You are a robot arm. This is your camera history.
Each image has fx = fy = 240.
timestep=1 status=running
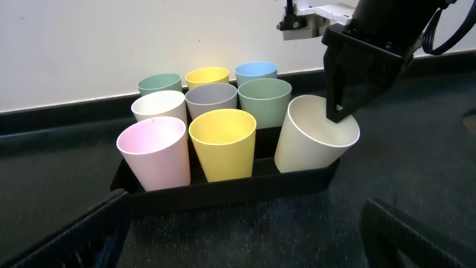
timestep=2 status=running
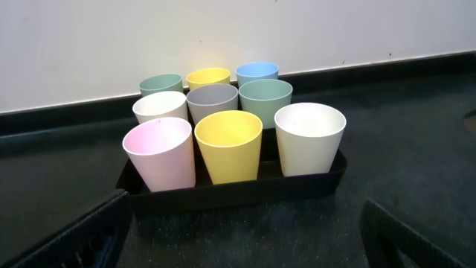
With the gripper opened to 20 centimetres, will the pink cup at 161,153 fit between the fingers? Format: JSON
{"result": true}

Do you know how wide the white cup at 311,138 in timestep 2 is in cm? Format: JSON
{"result_cm": 6.4}

